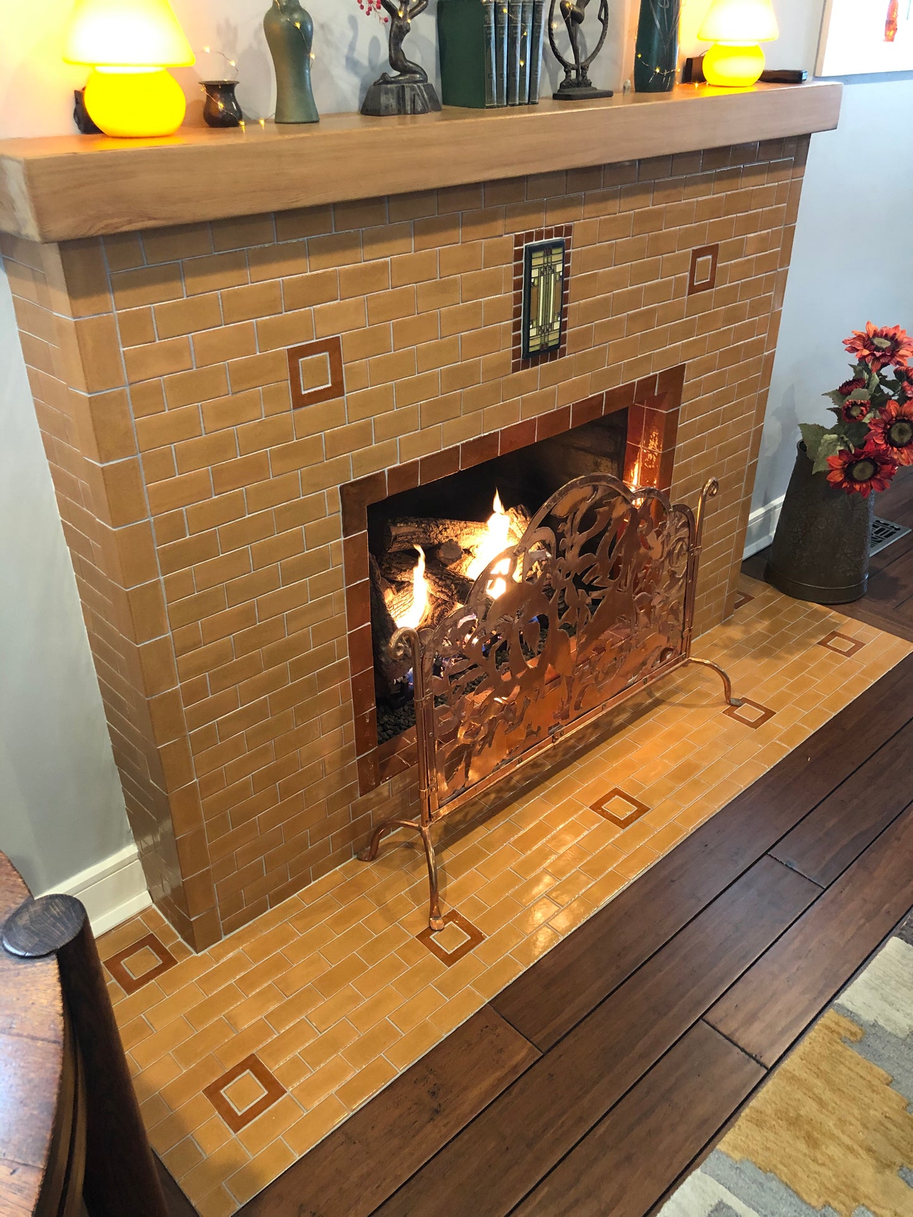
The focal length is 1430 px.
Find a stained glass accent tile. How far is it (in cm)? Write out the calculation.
Pixel: (543, 297)
Endpoints: (539, 354), (547, 241)
Apparent size = √((547 − 539)² + (354 − 241)²) = 113 px
Real size ≈ 19.1 cm
Depth = focal length × real size ÷ apparent size = 1430 × 19.1 ÷ 113 = 241.7 cm
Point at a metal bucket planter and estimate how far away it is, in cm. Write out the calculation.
Pixel: (821, 539)
Endpoints: (802, 443), (826, 604)
Apparent size = √((826 − 802)² + (604 − 443)²) = 163 px
Real size ≈ 37.0 cm
Depth = focal length × real size ÷ apparent size = 1430 × 37.0 ÷ 163 = 324.6 cm
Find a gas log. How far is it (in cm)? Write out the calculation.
Pixel: (432, 533)
Endpoints: (383, 534), (487, 531)
Apparent size = √((487 − 383)² + (534 − 531)²) = 104 px
Real size ≈ 19.4 cm
Depth = focal length × real size ÷ apparent size = 1430 × 19.4 ÷ 104 = 266.7 cm
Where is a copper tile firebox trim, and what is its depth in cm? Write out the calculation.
Pixel: (471, 453)
Endpoints: (349, 657), (680, 365)
Apparent size = √((680 − 349)² + (657 − 365)²) = 441 px
Real size ≈ 77.6 cm
Depth = focal length × real size ÷ apparent size = 1430 × 77.6 ÷ 441 = 251.6 cm
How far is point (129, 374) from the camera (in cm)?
197.5
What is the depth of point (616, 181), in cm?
244.1
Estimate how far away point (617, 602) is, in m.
2.645
